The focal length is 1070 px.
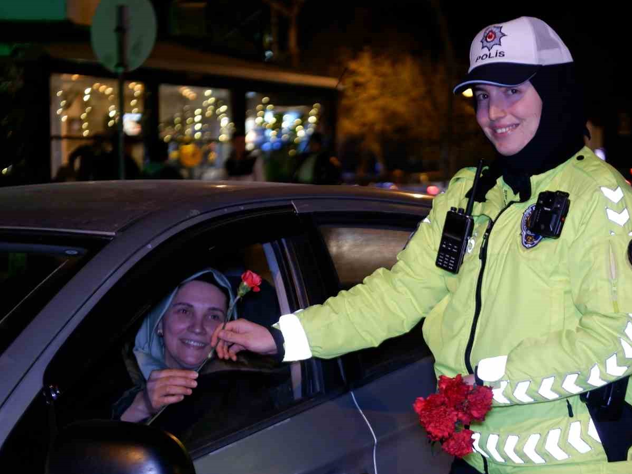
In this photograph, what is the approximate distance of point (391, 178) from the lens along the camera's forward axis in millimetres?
31206

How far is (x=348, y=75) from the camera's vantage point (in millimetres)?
36109

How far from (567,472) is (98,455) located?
101cm

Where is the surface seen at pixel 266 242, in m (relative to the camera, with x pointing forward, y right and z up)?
(3.02, -0.14, -0.01)

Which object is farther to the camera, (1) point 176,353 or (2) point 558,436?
(1) point 176,353

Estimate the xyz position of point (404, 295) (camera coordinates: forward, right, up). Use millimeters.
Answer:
(2646, 219, -144)

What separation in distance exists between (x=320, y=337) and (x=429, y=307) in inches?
11.1

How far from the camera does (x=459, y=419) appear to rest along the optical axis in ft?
7.20

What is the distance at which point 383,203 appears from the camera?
353 cm

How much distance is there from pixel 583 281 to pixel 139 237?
3.41ft

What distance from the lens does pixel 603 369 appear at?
2.17 meters

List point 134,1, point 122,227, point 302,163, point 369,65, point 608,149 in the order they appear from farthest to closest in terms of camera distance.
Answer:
point 608,149 → point 369,65 → point 302,163 → point 134,1 → point 122,227

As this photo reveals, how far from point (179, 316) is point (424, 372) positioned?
30.3 inches

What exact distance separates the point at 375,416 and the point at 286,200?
0.67 meters

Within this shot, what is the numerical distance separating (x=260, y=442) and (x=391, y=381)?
66cm

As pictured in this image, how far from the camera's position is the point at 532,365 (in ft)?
7.17

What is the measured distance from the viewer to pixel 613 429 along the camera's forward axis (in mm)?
2262

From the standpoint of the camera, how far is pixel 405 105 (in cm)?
3757

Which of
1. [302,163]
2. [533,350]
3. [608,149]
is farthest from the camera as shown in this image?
[608,149]

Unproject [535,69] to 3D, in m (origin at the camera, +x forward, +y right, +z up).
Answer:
(2.39, 0.49, 0.38)

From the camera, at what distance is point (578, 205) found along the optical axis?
225cm

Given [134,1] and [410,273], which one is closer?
[410,273]

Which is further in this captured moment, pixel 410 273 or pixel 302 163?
pixel 302 163
